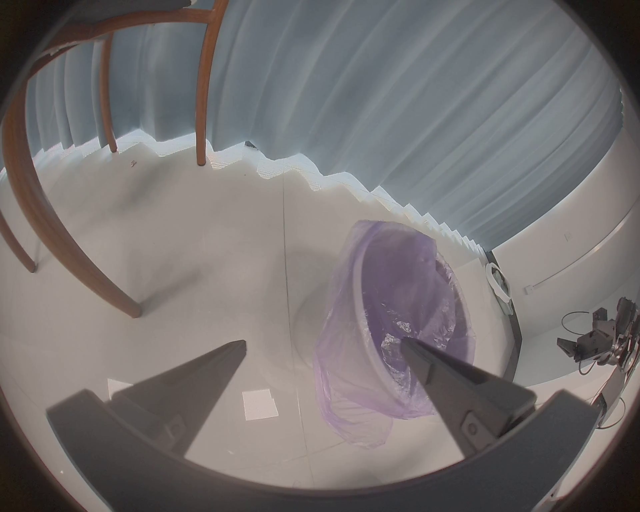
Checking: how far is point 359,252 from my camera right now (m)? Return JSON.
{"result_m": 0.160}
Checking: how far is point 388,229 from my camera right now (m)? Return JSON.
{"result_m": 0.206}
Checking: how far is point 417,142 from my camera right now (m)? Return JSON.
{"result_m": 0.476}
